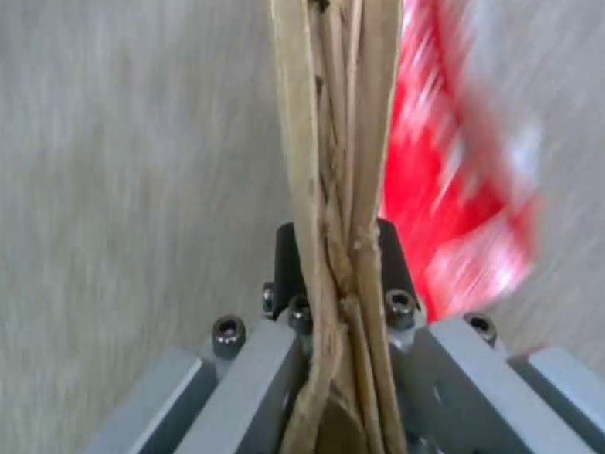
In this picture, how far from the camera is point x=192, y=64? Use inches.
8.5 in from the camera.
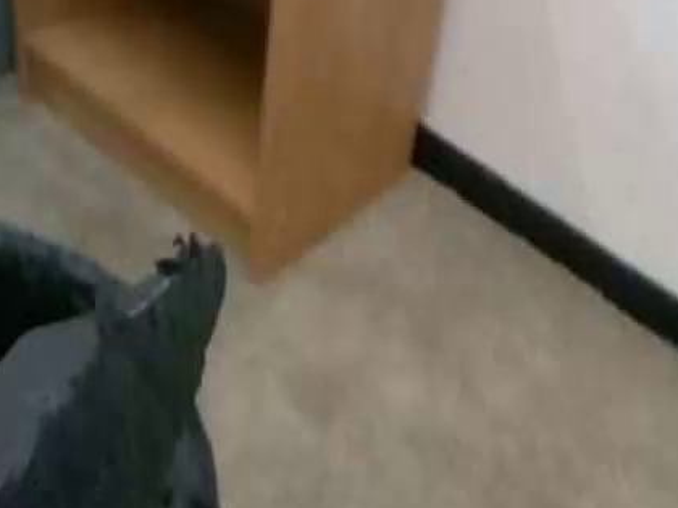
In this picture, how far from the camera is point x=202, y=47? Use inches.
43.6 in from the camera.
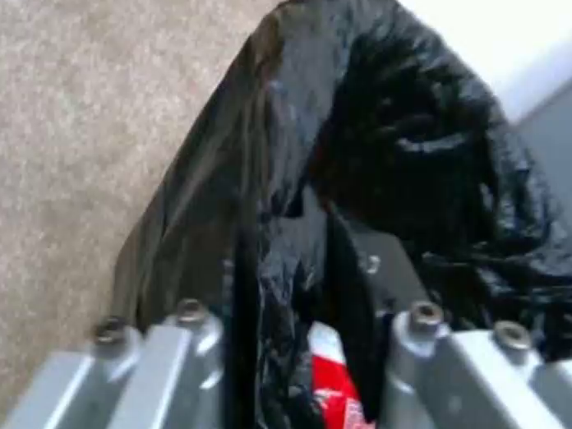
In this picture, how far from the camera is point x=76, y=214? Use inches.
13.6 in from the camera.
